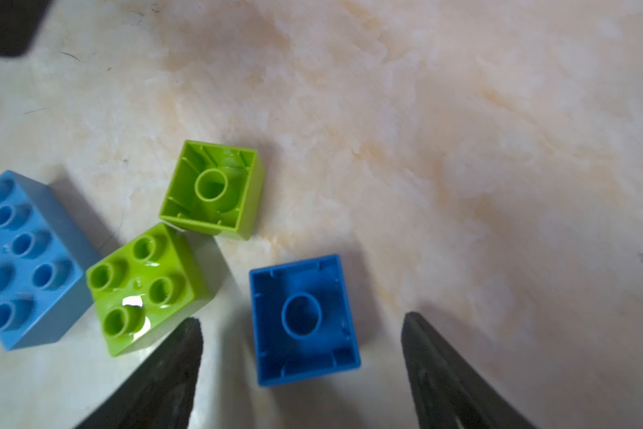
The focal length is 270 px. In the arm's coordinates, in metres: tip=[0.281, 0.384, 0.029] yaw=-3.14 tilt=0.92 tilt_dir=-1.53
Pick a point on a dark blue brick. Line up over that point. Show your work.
Dark blue brick: pixel (303, 320)
Spot straight below the gripper: (303, 332)
Offset right in the image ~ 0.000 m
Offset up in the image ~ 0.004 m
Image right, in the arm's axes = (cos(yaw), sin(yaw)) = (cos(-3.14), sin(-3.14)) = (-1.000, -0.002)
Image up, in the arm's axes = (-sin(yaw), cos(yaw)) = (0.002, -1.000)
Move = offset right * image right + offset up * image up = 0.000 * (-1.000, -0.002) + 0.004 * (0.002, -1.000) = (0.000, -0.004) m
Goal = tip + move = (0.281, 0.384) + (0.000, -0.004) = (0.281, 0.380) m
Distance to move = sqrt(0.000**2 + (-0.004)**2) = 0.004 m
Lined up before the move (within 0.02 m)? 0.004 < 0.02, so yes
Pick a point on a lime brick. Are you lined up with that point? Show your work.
Lime brick: pixel (144, 288)
Spot straight below the gripper: (303, 332)
Offset right in the image ~ -0.057 m
Offset up in the image ~ 0.013 m
Image right, in the arm's axes = (cos(yaw), sin(yaw)) = (cos(-3.14), sin(-3.14)) = (-1.000, -0.002)
Image up, in the arm's axes = (-sin(yaw), cos(yaw)) = (0.002, -1.000)
Move = offset right * image right + offset up * image up = -0.057 * (-1.000, -0.002) + 0.013 * (0.002, -1.000) = (0.057, -0.013) m
Goal = tip + move = (0.281, 0.384) + (0.057, -0.013) = (0.338, 0.371) m
Distance to move = sqrt(0.057**2 + (-0.013)**2) = 0.058 m
Lined up (within 0.02 m)? 0.058 >= 0.02, so no
